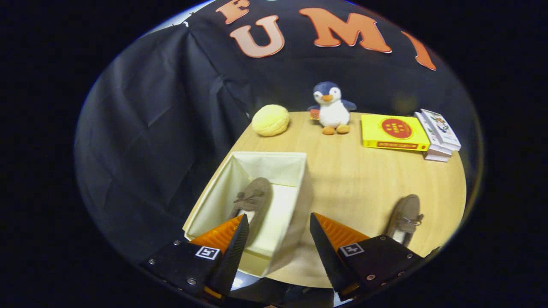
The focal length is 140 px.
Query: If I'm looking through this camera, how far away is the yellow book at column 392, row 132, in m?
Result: 0.366 m
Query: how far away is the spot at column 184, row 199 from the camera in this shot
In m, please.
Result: 0.599 m
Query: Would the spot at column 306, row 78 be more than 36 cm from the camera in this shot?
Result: yes
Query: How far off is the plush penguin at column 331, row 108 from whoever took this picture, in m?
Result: 0.463 m
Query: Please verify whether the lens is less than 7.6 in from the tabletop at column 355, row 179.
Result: no
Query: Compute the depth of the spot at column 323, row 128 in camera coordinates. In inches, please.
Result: 22.2 in
